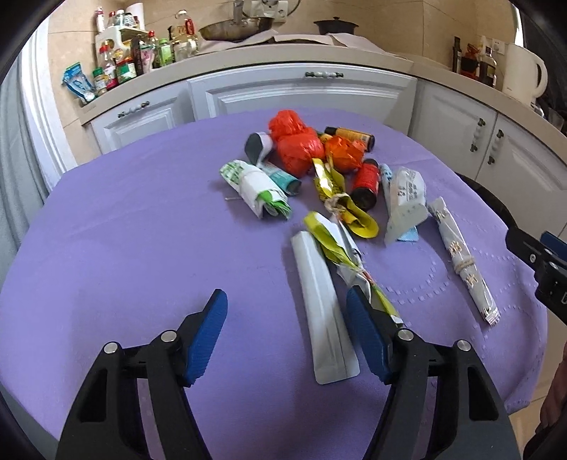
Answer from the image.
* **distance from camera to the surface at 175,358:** 6 cm
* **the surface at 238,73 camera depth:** 46 cm
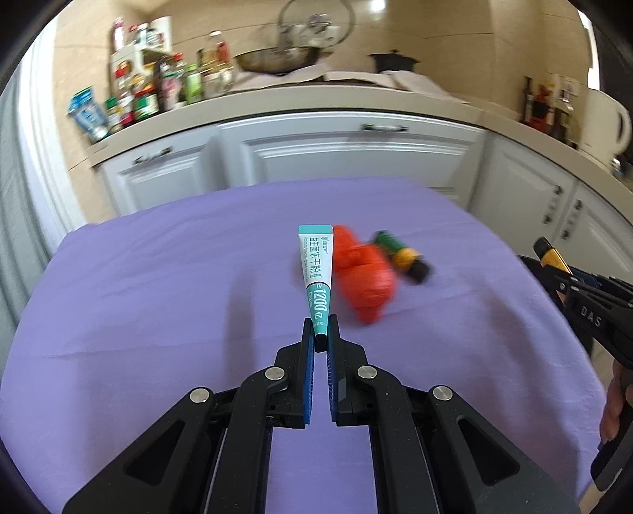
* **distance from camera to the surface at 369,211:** 32 cm
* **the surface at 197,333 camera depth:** 18 cm
